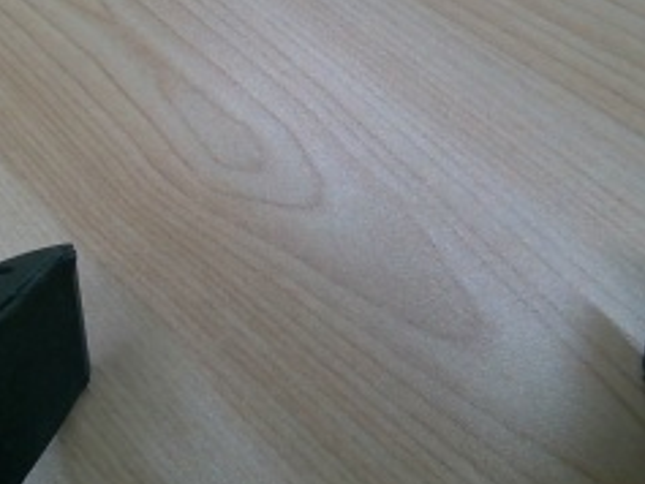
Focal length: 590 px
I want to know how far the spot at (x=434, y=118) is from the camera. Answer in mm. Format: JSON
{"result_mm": 120}
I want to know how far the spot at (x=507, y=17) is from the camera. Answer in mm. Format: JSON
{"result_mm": 132}
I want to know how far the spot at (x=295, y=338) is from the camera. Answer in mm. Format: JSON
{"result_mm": 100}
